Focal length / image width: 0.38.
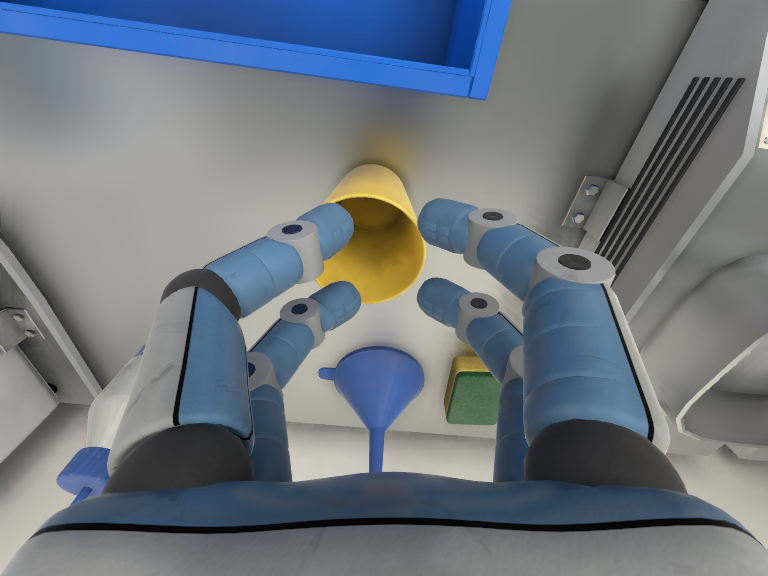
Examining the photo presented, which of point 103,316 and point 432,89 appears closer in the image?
point 432,89

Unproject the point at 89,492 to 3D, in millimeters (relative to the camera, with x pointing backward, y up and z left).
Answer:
(-228, -149, 215)

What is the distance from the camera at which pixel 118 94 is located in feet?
0.747

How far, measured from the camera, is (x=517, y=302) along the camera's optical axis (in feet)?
1.079

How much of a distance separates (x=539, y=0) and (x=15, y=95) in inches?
14.59

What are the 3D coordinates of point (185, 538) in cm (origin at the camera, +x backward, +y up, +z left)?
(-3.0, -2.4, 1.9)

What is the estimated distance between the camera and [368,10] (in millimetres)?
196

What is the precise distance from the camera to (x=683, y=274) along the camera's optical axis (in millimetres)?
207

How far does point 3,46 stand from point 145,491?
34.6 centimetres

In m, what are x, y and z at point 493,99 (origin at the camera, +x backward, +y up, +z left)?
(-0.225, 0.136, -0.079)

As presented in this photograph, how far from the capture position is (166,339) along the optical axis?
0.060 m

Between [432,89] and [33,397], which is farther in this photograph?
[33,397]

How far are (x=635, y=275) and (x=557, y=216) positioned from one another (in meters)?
0.080

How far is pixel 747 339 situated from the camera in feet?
0.579

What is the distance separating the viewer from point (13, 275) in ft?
0.987

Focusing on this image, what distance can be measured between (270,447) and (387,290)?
0.139m

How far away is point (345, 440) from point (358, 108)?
1.435ft

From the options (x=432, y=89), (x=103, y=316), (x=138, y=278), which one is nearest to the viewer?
(x=432, y=89)

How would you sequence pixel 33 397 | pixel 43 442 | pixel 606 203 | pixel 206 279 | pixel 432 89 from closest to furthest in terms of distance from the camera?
pixel 206 279
pixel 432 89
pixel 606 203
pixel 33 397
pixel 43 442

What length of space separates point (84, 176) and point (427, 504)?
0.363 m

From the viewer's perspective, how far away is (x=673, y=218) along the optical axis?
0.646 ft

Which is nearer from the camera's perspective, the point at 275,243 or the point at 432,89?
the point at 275,243

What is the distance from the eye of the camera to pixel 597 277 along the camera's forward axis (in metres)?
0.072
